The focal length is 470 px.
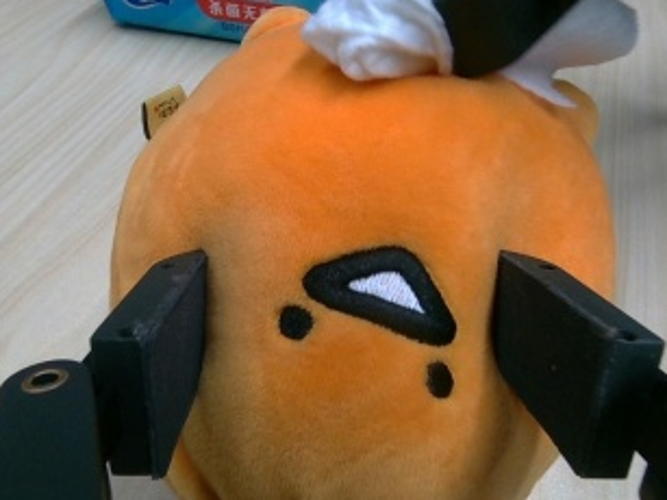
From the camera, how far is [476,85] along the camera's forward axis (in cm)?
9.5

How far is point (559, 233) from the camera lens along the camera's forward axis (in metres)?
0.095

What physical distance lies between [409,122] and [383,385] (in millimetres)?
46

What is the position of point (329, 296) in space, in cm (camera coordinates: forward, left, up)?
(7.8, 0.1, -0.8)

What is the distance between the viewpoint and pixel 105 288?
6.82 inches

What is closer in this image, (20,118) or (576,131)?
(576,131)

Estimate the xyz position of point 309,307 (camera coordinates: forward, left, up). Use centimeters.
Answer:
(7.9, 0.4, -1.0)

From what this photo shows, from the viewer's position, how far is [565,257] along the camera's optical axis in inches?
3.74

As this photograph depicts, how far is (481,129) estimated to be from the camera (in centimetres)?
8.9

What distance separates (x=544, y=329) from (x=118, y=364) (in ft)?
0.207

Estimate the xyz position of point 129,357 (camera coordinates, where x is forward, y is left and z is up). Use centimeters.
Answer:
(6.0, 2.7, -1.4)

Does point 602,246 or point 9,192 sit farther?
point 9,192

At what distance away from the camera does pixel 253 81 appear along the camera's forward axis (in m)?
0.092

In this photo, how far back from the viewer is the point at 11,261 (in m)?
0.177

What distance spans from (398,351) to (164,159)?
2.35 inches

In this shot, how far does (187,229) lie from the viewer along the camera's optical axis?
0.287 ft

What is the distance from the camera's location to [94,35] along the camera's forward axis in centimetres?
28.1

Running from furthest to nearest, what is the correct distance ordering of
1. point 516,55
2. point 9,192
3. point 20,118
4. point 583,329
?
1. point 20,118
2. point 9,192
3. point 516,55
4. point 583,329

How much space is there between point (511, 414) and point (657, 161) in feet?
0.704

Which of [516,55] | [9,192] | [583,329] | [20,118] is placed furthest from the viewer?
[20,118]

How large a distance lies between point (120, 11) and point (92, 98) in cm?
6.9

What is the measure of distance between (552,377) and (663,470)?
0.056 ft

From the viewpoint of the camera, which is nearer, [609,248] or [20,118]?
[609,248]
